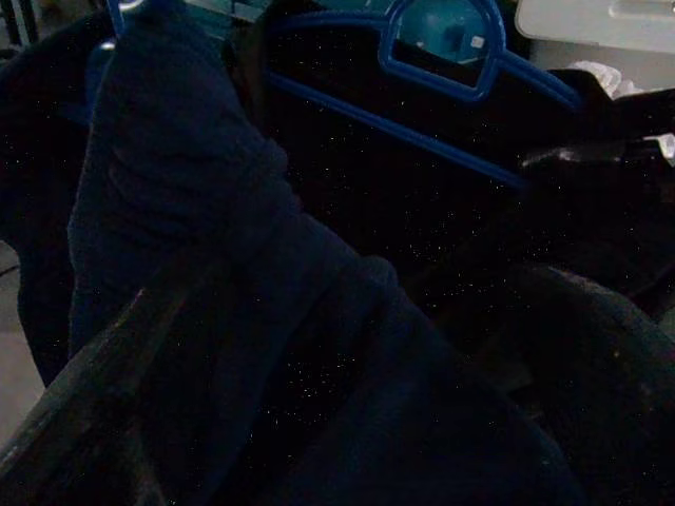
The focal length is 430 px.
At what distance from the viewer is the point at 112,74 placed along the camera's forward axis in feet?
0.306

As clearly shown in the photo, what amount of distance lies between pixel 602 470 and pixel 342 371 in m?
0.057

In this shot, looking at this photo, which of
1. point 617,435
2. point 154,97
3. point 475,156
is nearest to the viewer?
point 617,435

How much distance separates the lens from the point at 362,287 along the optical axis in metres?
0.109

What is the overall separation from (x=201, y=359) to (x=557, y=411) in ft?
0.220

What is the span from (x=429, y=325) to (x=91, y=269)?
8.7 cm

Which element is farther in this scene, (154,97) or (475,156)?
(475,156)

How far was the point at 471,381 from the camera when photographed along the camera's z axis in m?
0.104

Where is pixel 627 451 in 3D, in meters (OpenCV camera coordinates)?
(0.044, 0.030, 0.065)

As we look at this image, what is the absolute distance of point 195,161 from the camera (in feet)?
0.314

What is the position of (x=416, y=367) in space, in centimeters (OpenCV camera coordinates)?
(1.9, 2.9, 10.7)

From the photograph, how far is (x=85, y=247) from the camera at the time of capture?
0.105 meters

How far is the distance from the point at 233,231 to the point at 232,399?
1.54 inches

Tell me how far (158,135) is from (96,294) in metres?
0.045

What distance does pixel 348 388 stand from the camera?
0.348 ft

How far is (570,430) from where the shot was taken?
7.6 centimetres

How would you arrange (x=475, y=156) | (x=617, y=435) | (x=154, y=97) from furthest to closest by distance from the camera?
(x=475, y=156) > (x=154, y=97) > (x=617, y=435)

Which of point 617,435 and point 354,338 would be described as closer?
point 617,435

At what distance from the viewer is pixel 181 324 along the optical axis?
7.2 cm

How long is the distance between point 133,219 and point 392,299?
0.215 ft

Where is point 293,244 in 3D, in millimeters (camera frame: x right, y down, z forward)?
(-11, -2, 105)

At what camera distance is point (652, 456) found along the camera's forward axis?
0.207ft
